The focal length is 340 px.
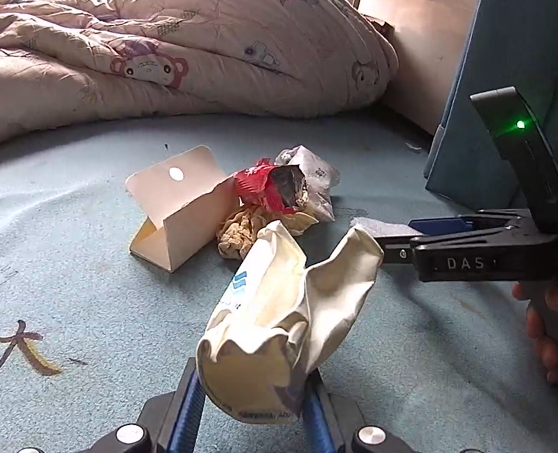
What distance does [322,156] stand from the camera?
1.394 ft

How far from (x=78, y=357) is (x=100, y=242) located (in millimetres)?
94

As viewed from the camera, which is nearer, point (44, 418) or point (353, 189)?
point (44, 418)

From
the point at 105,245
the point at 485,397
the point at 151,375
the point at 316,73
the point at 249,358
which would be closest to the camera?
the point at 249,358

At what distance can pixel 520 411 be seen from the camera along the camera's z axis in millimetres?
150

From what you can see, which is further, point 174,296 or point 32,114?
point 32,114

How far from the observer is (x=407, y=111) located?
2.099ft

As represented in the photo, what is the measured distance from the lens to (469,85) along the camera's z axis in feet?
1.065

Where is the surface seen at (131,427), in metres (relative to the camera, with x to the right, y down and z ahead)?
(-0.036, 0.048, 0.068)

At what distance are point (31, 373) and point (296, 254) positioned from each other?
133mm

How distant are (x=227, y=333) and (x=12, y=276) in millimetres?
168

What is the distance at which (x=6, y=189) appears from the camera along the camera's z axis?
0.249 meters

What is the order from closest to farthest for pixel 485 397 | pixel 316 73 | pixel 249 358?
pixel 249 358 → pixel 485 397 → pixel 316 73

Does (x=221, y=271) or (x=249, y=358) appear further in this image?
(x=221, y=271)

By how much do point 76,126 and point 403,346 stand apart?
18.25 inches

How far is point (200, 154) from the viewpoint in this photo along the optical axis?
0.786 feet

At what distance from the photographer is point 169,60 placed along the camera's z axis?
421mm

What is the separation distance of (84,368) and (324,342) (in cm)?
11.0

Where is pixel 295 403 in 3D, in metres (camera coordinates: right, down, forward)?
(0.006, 0.052, 0.094)

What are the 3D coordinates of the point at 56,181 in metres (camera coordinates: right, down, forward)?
(-0.203, -0.051, 0.272)

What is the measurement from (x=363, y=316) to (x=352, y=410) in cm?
11.5

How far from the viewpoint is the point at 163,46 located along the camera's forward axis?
41.6cm

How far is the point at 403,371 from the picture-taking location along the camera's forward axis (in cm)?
16.5
